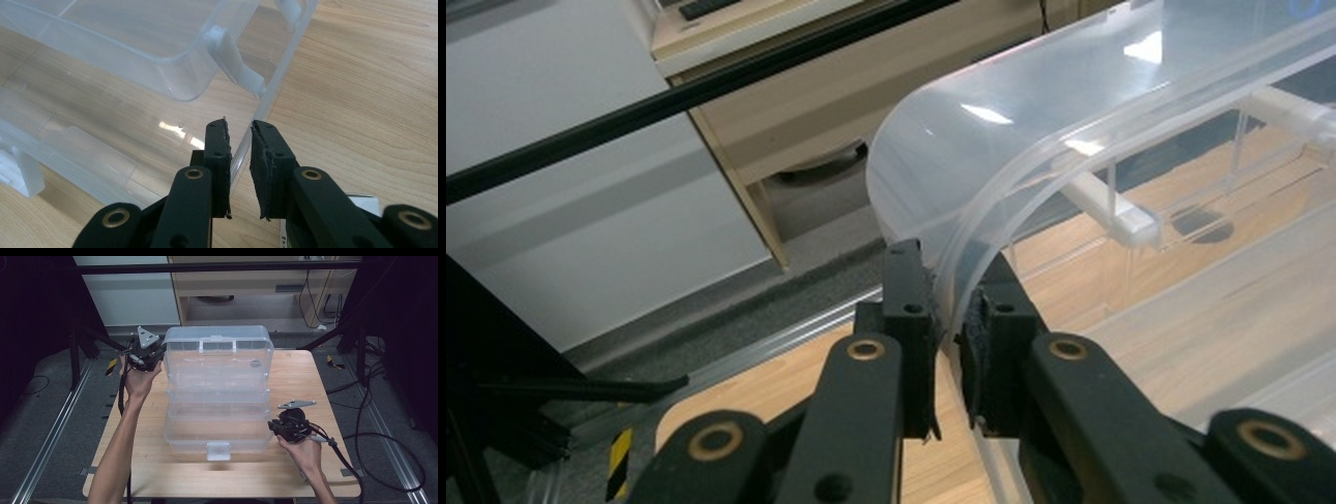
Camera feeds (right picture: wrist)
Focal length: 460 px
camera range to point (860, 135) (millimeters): 1398
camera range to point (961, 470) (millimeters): 326
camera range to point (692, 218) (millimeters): 1313
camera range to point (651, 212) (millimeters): 1256
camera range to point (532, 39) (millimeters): 973
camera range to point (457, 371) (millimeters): 1013
